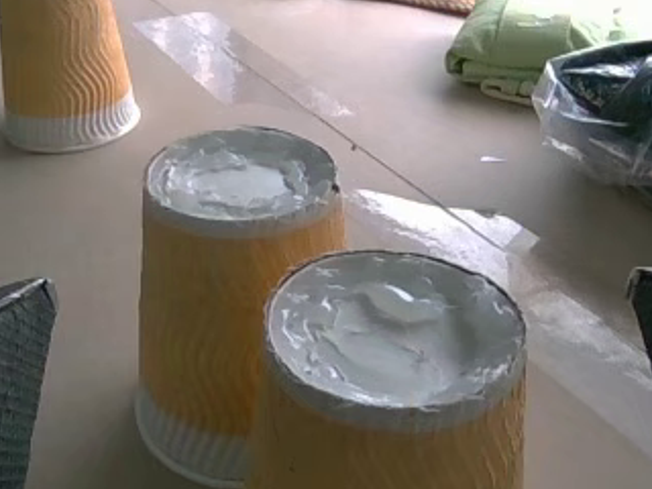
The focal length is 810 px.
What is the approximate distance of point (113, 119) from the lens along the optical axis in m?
0.407

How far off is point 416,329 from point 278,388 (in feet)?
0.102

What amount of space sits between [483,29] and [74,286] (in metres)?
0.280

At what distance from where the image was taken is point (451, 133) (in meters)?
0.425

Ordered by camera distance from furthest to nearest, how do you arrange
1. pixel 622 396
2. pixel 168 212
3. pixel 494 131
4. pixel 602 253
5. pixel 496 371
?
pixel 494 131
pixel 602 253
pixel 622 396
pixel 168 212
pixel 496 371

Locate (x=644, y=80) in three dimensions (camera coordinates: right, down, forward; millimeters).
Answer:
(132, -68, 341)

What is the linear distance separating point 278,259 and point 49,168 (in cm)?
22.0

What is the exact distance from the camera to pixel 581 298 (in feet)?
1.030

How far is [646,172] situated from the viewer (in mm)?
329

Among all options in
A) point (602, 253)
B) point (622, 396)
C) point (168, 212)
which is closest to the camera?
point (168, 212)

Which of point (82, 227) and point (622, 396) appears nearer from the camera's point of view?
point (622, 396)

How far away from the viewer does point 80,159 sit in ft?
1.282

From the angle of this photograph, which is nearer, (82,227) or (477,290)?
(477,290)

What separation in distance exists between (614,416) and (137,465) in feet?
0.488

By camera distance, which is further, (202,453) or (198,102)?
(198,102)

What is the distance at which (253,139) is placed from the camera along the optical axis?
0.772 feet

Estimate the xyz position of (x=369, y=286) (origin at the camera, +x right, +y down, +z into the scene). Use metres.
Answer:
(0.009, 0.009, 0.180)

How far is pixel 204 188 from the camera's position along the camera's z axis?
0.214m

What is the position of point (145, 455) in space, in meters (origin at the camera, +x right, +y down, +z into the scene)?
(-0.055, 0.064, 0.244)

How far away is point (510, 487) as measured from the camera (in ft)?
0.555

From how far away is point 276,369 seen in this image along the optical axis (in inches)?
6.28

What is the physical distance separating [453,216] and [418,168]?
44 millimetres

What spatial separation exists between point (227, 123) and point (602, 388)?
24.0 cm
